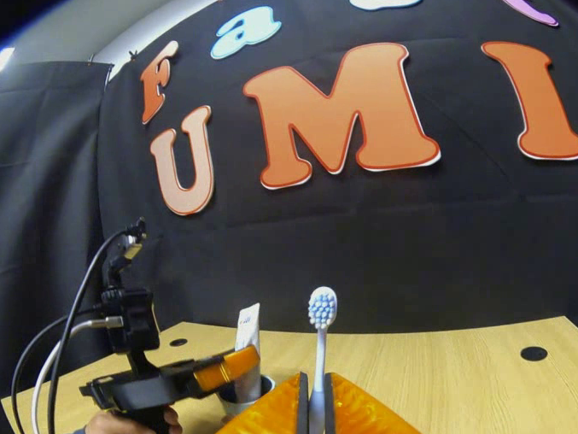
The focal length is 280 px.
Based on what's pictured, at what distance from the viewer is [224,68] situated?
0.624 meters

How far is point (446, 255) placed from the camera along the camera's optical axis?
43.2 centimetres

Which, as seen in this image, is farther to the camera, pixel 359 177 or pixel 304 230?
pixel 304 230

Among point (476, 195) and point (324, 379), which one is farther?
point (476, 195)

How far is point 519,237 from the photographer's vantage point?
1.177ft

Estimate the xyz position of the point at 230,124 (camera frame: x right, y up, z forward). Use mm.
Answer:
(-145, 260, 623)

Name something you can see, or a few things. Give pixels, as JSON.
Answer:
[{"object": "cup", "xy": [245, 400]}, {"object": "toothbrush", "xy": [320, 344]}]

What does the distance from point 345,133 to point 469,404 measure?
1.796 ft

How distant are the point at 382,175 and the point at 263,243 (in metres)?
0.307

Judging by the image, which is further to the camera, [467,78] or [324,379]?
[467,78]

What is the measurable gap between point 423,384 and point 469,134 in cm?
47.5

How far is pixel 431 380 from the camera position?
293mm

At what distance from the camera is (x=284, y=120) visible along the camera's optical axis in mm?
552

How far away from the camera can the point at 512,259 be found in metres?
0.368

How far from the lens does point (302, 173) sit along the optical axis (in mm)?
548

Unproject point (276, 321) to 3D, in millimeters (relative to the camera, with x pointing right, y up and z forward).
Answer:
(-35, -286, 616)

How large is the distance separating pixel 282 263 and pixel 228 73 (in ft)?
1.876

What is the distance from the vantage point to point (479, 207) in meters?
0.394
